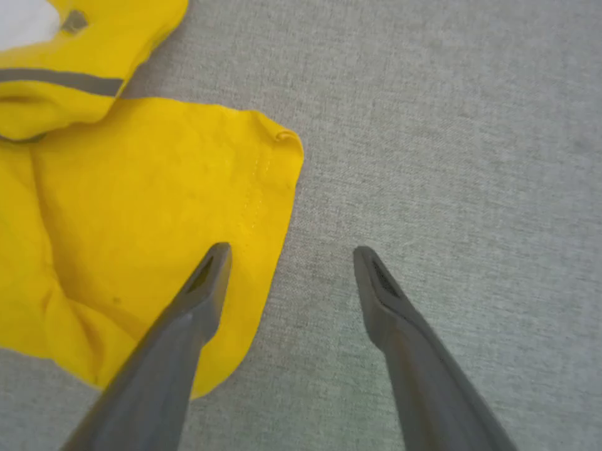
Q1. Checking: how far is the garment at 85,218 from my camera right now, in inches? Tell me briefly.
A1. Along the camera's viewing axis, the garment at 85,218 is 4.1 in out.

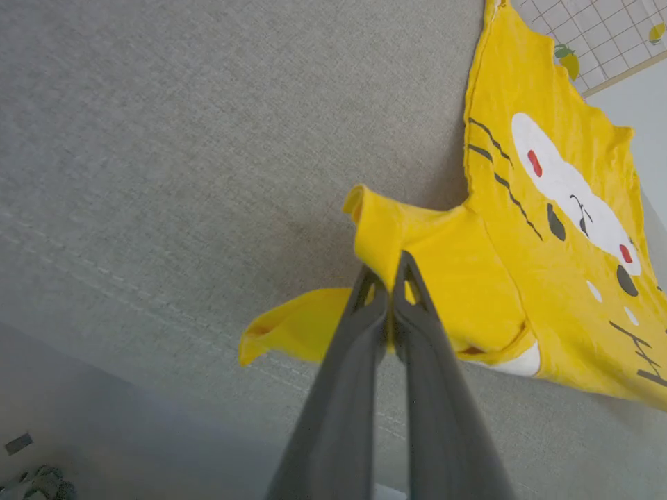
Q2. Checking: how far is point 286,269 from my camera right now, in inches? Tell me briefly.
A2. Along the camera's viewing axis, point 286,269 is 6.7 in out.

